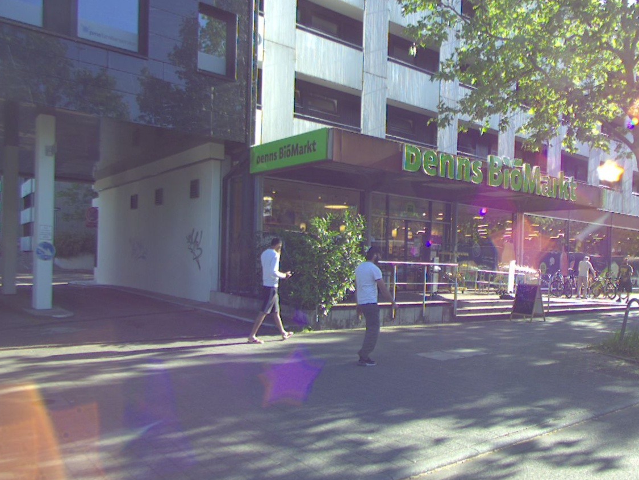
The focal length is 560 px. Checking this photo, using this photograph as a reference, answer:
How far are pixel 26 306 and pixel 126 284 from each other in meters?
7.91

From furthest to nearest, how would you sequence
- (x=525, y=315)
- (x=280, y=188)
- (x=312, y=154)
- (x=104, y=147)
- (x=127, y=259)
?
(x=104, y=147)
(x=127, y=259)
(x=280, y=188)
(x=525, y=315)
(x=312, y=154)

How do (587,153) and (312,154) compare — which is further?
(587,153)

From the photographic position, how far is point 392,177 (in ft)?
55.7

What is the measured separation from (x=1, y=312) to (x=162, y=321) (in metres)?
3.91

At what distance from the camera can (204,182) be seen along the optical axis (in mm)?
15841

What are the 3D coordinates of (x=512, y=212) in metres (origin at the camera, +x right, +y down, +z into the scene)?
(7.69, -1.05, 22.00)

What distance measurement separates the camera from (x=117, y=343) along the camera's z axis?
9052mm

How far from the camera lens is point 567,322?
1410 centimetres

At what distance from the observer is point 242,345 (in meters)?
9.25

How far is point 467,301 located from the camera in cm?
1535

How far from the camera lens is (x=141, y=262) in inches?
778

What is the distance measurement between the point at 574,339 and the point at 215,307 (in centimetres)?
822

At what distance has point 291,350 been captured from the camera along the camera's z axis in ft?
28.9

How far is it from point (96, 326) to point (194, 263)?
5.43 meters

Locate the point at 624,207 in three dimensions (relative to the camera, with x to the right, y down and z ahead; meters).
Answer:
(17.68, -1.86, 31.51)

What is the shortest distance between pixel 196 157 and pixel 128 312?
4710 mm

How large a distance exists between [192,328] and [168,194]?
7741 millimetres

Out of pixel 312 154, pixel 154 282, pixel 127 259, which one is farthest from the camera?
pixel 127 259

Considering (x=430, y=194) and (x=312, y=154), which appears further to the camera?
(x=430, y=194)

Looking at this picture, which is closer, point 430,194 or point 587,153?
point 430,194

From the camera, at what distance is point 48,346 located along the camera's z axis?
8762mm

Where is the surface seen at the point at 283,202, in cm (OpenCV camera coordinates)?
(-137, -138, 2228)
